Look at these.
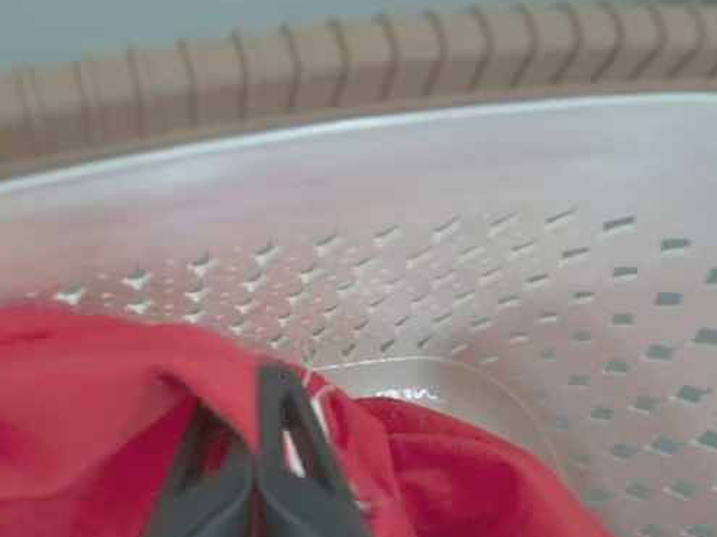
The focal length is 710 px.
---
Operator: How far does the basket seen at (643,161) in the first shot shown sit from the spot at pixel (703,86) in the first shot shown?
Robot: Approx. 20 mm
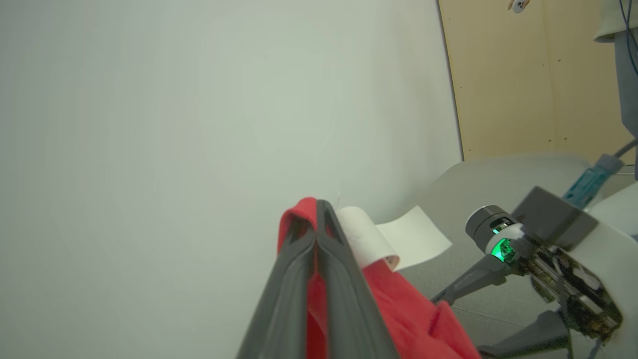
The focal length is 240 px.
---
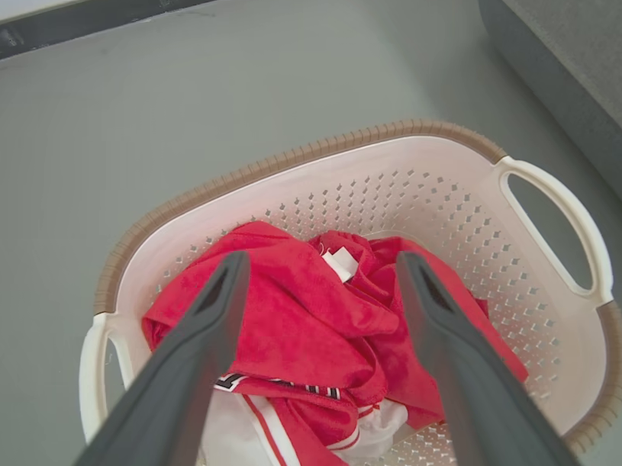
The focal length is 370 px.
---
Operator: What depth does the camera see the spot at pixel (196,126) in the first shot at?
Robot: Approx. 98 mm
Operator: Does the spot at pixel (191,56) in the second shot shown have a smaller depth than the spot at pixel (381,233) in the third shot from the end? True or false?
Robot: False
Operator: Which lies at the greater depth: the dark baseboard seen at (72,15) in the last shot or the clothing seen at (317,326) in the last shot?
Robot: The dark baseboard
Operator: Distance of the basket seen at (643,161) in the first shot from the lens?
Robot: Approx. 134 mm
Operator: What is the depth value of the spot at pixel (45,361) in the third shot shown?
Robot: Approx. 365 mm
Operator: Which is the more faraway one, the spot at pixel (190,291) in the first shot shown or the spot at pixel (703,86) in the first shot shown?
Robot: The spot at pixel (190,291) in the first shot shown
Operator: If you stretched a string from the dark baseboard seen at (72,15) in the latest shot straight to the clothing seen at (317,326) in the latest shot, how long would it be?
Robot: Approx. 559 mm
